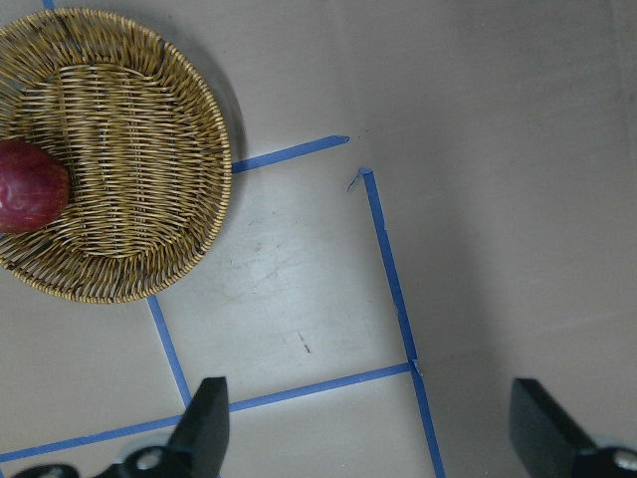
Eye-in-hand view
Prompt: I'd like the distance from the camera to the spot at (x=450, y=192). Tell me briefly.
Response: Approximately 42.9 centimeters.

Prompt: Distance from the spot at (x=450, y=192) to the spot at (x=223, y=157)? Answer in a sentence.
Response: That's roughly 20.8 centimeters.

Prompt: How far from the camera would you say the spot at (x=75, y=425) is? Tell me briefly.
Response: 48.4 centimeters from the camera.

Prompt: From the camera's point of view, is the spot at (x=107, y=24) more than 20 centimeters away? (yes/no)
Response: yes

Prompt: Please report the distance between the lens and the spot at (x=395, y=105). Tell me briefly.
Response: 41.4 centimeters or so.

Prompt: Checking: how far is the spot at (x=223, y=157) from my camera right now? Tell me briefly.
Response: Approximately 39.4 centimeters.

